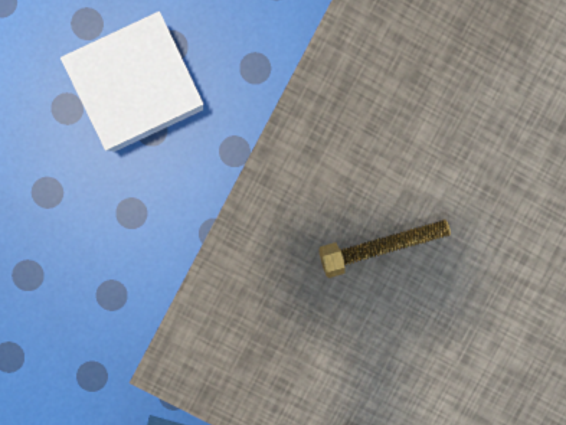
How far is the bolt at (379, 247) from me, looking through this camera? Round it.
The bolt at (379, 247) sits about 0.39m away.
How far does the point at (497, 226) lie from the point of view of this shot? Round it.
About 0.41m from the camera.
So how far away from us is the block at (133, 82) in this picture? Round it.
Close to 0.36m.
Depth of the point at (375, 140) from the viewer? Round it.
Its depth is about 0.40m.
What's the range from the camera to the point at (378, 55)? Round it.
That's 0.40m.
